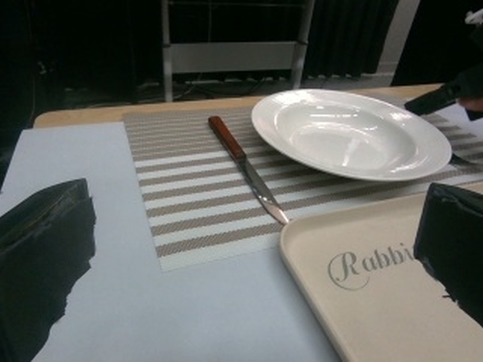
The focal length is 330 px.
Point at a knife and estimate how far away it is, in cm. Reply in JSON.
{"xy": [266, 199], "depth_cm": 30.4}
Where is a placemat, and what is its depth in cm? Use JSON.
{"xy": [210, 222], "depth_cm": 27.8}
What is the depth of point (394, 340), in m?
0.200
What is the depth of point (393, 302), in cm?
22.1
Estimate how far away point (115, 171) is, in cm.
33.2
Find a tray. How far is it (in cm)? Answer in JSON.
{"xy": [391, 320], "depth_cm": 21.1}
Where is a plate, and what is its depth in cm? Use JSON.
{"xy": [340, 131], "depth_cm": 41.5}
